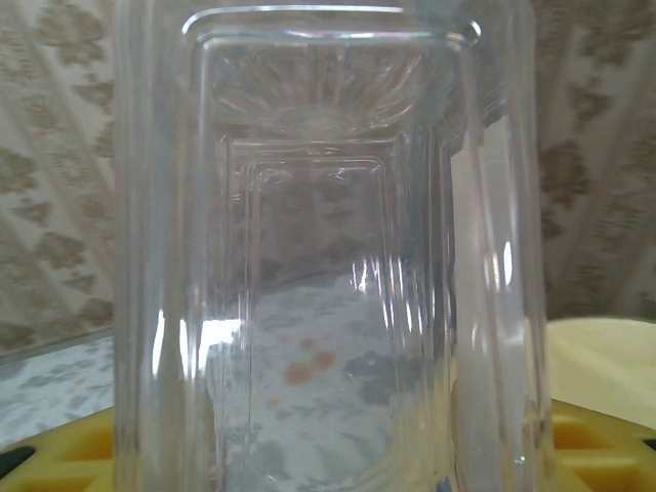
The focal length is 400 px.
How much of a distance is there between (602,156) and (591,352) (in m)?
0.182

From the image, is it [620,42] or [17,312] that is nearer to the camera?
[620,42]

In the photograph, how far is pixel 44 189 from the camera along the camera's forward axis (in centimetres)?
52.5

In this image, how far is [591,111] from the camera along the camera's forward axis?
34.2cm

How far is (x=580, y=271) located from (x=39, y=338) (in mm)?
797

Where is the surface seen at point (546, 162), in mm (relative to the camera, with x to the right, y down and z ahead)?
(222, -86, 408)

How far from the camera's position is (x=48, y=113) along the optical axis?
0.474 meters

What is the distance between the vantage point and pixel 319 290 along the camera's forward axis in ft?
0.708

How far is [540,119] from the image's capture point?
0.401 m

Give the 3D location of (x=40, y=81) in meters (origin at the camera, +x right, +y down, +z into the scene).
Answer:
(-0.333, -0.188, 0.453)

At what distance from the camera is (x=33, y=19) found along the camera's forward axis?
16.52 inches

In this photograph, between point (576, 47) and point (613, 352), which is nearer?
point (613, 352)

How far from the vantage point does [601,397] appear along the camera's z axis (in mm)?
279

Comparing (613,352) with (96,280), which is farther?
(96,280)

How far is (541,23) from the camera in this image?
368 mm

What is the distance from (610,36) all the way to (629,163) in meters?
0.101

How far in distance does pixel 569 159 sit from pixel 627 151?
0.061 metres

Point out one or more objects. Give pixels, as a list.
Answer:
- square-sided bottle (328, 256)
